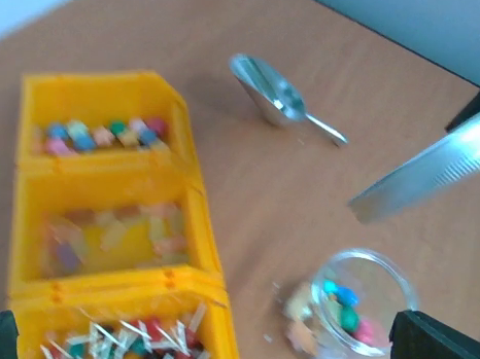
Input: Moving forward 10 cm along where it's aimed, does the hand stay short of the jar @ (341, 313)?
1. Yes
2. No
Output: 1.
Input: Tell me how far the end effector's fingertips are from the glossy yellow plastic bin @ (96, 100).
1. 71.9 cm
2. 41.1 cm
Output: 2.
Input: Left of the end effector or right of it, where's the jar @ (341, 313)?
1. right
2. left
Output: 1.
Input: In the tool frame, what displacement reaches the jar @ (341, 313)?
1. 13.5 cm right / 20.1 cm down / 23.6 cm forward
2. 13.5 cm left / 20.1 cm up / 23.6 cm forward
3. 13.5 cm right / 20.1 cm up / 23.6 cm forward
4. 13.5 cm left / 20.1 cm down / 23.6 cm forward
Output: 1.
